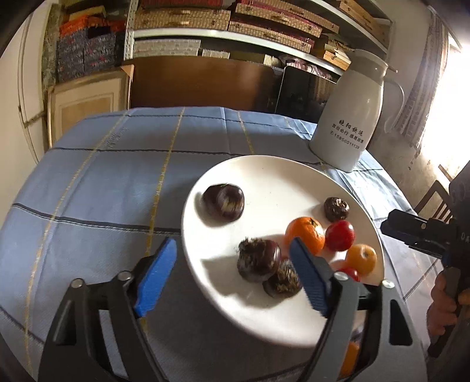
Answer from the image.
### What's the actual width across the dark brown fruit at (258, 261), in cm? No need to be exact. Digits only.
3

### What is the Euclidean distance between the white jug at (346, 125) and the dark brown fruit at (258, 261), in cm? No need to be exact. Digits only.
35

